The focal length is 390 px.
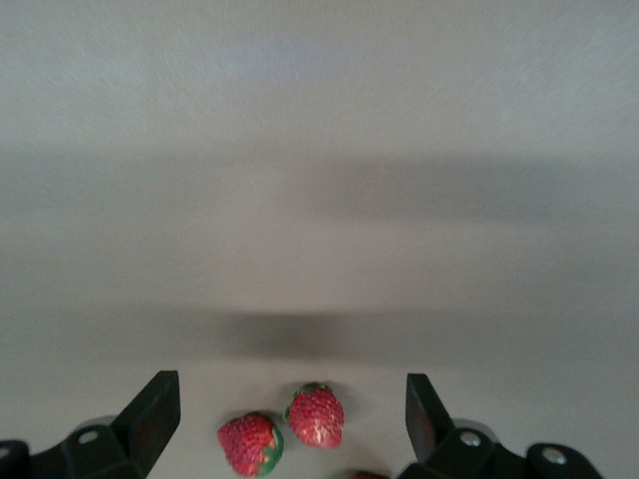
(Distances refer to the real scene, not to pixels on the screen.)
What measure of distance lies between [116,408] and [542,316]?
25.3 centimetres

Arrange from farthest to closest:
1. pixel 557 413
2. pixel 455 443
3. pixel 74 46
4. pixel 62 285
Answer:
1. pixel 557 413
2. pixel 62 285
3. pixel 74 46
4. pixel 455 443

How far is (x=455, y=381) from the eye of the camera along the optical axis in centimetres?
22.4

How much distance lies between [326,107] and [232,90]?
44mm

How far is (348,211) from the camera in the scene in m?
0.19

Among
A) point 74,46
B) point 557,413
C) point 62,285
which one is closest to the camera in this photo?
point 74,46

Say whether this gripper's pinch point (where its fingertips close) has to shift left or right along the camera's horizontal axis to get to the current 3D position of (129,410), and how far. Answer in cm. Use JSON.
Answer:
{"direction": "left", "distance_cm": 4.9}

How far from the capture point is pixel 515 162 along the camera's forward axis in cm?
18.7

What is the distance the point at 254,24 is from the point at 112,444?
0.17m

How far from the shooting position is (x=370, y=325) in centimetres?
21.3

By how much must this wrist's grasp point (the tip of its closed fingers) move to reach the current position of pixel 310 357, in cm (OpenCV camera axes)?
(0.4, 0.7, 5.6)

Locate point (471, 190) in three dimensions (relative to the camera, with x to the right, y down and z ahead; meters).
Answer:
(0.074, -0.025, 0.191)

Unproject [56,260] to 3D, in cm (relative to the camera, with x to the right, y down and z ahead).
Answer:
(-14.0, 1.0, 20.1)

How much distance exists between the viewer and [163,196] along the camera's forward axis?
7.53 inches

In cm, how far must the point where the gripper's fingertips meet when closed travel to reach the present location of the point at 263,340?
5.7

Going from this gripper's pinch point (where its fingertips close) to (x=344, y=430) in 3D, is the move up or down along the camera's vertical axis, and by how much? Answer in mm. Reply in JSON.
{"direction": "down", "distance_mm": 56}

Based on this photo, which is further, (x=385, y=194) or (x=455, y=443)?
(x=385, y=194)

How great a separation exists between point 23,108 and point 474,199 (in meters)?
0.22

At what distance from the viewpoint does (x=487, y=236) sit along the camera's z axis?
7.78 inches

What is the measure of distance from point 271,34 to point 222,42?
0.073 ft

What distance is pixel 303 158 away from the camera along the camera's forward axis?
18.6 centimetres

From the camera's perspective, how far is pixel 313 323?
0.698 feet

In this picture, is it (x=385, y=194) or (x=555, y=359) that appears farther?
(x=555, y=359)

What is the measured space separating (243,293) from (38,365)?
129 mm

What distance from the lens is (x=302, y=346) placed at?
0.713ft

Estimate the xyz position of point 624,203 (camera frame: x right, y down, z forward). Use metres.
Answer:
(0.152, -0.019, 0.193)

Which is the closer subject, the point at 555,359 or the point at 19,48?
the point at 19,48
